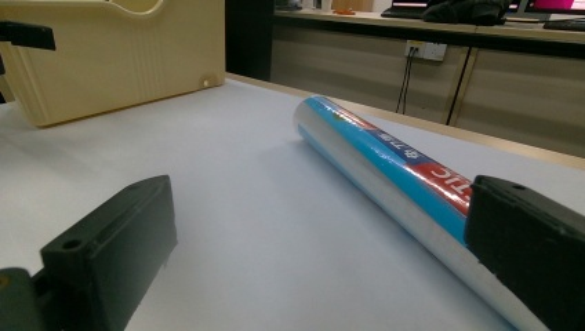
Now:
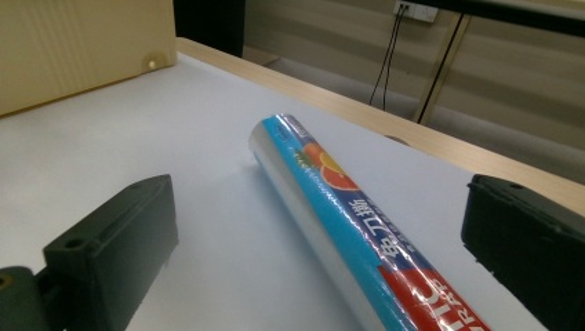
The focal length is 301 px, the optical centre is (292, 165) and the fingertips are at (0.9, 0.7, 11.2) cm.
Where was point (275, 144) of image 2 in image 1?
[315, 111]
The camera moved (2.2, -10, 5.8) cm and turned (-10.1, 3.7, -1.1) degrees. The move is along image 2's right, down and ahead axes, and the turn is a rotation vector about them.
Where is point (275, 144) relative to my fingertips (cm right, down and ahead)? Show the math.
Match in image 1: (315, 111)
Lens distortion: small
Corrected for the turn = (315, 111) rotated by (10.1, -3.7, 1.1) degrees = (298, 54)
Parallax in y = 54 - 144 = -90 px
Pixels from centre = 54 - 165 = -111 px
Depth = (focal length · move down - pixels from centre · move ahead) / parallax = (301 · (-10) - (-111) · 5.8) / (-90) = (-3010 - (-643.8)) / (-90) = -2366.2 / (-90) = 26.3 cm
Right of the camera = (x - centre x) · depth / focal length = (275 - 292) · 26.3 / 301 = -1.5 cm
Down from the camera = (y - centre y) · depth / focal length = (144 - 165) · 26.3 / 301 = -1.8 cm
Offset = (right, down, depth) - fingertips = (-1.5, -1.8, 26.3) - (0.9, 0.7, 11.2) = (-2.4, -2.5, 15.1) cm
If I closed now, would that point be between the fingertips? no
